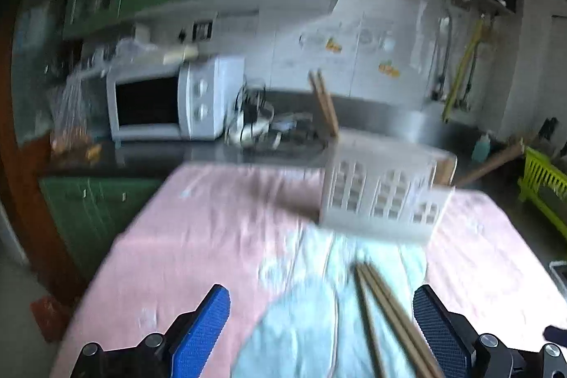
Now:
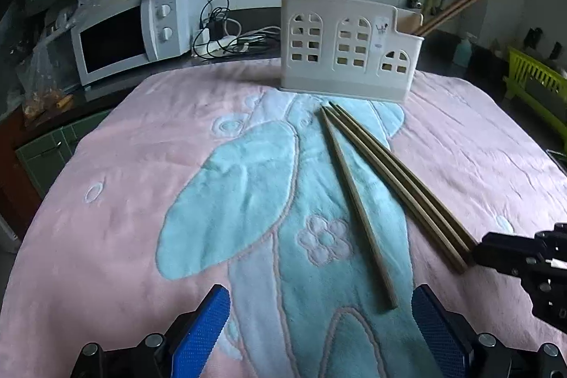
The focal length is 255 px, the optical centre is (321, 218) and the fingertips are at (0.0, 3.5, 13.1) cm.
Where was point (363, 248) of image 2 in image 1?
out of view
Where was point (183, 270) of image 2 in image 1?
out of view
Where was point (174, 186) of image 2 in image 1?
[233, 340]
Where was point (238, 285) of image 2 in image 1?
out of view
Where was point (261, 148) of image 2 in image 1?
[306, 312]
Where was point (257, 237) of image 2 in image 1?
out of view
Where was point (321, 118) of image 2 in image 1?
[356, 276]
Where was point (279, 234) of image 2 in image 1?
out of view
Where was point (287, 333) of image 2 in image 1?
out of view
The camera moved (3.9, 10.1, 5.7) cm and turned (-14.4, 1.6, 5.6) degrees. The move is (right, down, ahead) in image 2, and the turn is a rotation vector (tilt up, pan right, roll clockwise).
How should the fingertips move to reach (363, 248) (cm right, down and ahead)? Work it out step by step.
In image 1: out of view, so can't triangulate
Depth by eye ~ 16.7 cm
Right of the camera = (x - centre x) * depth / focal length = (363 - 321) * 16.7 / 255 = 2.8 cm
Down from the camera = (y - centre y) * depth / focal length = (248 - 218) * 16.7 / 255 = 2.0 cm
From the fingertips = (right, down, depth) - fingertips = (2.8, 2.0, 16.7) - (0.0, 3.5, 13.1) = (2.8, -1.5, 3.6) cm
Is that point where the fingertips would close? no
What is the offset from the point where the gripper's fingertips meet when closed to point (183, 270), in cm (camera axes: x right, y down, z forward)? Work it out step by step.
In image 1: out of view, so can't triangulate
Depth by eye ~ 14.1 cm
Right of the camera ~ -8.7 cm
Down from the camera ~ 3.3 cm
From the fingertips = (right, down, depth) - fingertips = (-8.7, 3.3, 14.1) - (0.0, 3.5, 13.1) = (-8.7, -0.2, 1.0) cm
Is that point where the fingertips would close? no
